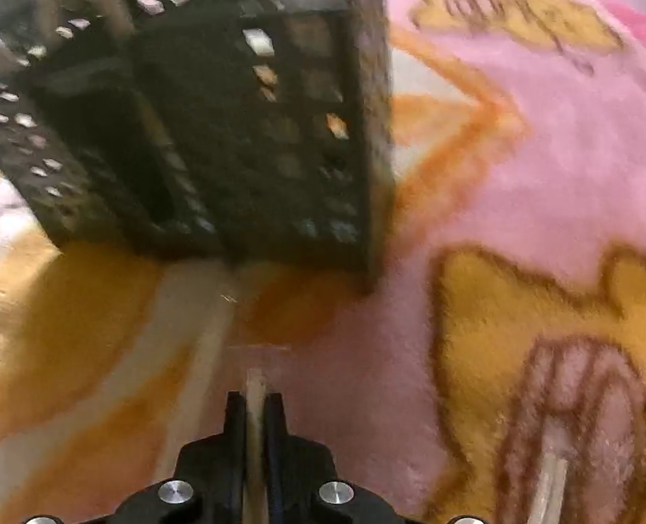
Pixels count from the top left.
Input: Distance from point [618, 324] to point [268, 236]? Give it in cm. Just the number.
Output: 14.1
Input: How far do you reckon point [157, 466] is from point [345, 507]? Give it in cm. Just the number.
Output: 8.5
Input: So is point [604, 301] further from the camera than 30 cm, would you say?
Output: No
